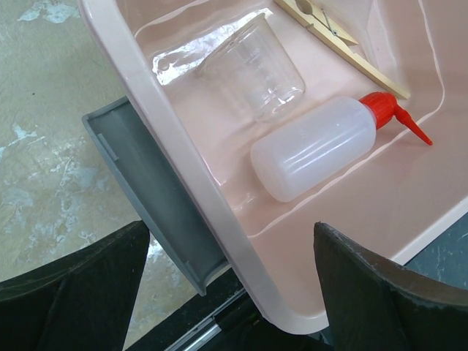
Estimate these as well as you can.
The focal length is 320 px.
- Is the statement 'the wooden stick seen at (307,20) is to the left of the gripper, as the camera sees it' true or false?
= false
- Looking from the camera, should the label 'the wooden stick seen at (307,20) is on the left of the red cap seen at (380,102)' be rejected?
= no
